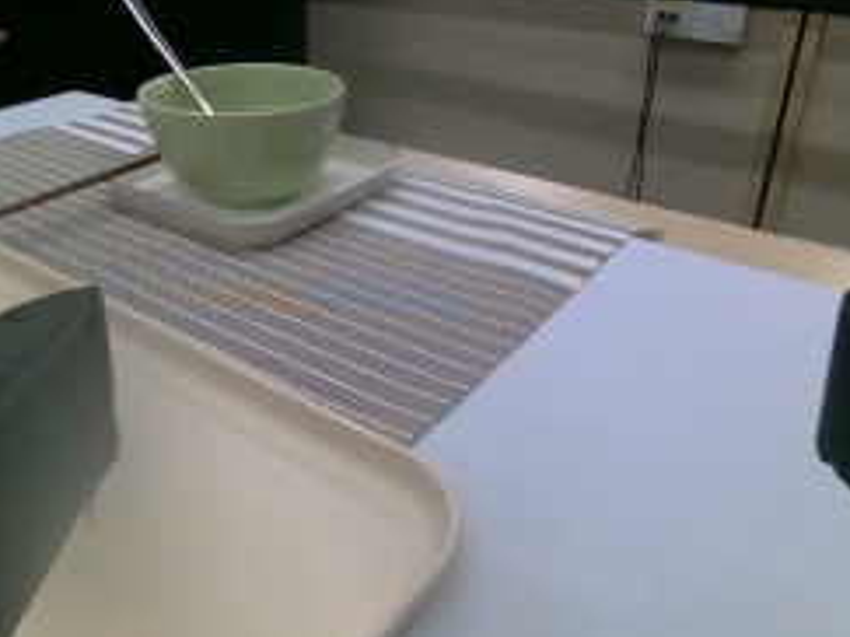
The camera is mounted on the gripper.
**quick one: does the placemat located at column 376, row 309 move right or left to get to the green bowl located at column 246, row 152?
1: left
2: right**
1

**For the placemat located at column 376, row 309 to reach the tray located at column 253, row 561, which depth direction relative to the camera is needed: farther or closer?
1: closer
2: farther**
1

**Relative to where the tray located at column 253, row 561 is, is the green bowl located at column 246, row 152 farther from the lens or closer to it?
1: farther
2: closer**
1

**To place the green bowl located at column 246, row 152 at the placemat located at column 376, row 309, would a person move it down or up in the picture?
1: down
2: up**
1

